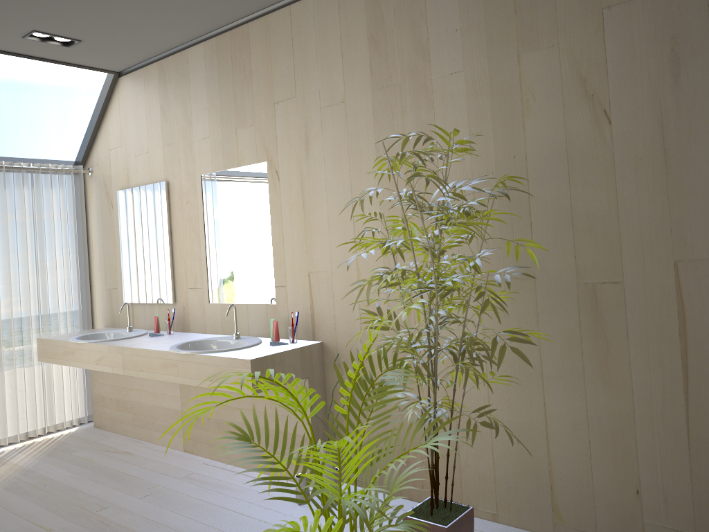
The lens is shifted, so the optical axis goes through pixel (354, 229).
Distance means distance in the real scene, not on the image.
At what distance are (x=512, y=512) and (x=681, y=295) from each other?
48.6 inches

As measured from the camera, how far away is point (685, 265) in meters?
2.28

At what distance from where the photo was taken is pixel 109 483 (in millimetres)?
3615

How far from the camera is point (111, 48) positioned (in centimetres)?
417

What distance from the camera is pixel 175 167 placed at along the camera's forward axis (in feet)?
14.1

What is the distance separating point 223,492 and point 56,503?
3.01ft

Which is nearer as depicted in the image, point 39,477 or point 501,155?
point 501,155

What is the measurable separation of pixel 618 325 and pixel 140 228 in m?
3.42

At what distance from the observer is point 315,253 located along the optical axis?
348cm

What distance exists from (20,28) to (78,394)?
111 inches

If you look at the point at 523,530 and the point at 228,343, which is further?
the point at 228,343

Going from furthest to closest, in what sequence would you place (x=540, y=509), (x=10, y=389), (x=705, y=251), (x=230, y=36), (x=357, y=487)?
(x=10, y=389) → (x=230, y=36) → (x=357, y=487) → (x=540, y=509) → (x=705, y=251)

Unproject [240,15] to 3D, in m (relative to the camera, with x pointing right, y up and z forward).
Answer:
(-0.70, 1.31, 3.75)

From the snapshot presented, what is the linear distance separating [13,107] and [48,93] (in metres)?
0.82

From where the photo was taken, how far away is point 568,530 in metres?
2.59

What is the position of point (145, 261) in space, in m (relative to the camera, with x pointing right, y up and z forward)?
(-1.54, -0.24, 4.54)

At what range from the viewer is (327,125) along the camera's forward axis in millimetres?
3395

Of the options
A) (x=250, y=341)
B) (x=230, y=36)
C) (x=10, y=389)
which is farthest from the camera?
(x=10, y=389)

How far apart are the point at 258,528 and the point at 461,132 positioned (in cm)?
210

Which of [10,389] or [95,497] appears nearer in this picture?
[95,497]

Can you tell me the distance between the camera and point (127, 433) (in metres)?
4.55

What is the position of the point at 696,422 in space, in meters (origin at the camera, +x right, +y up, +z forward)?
(1.27, -0.71, 2.27)

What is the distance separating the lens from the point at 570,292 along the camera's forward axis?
8.39ft
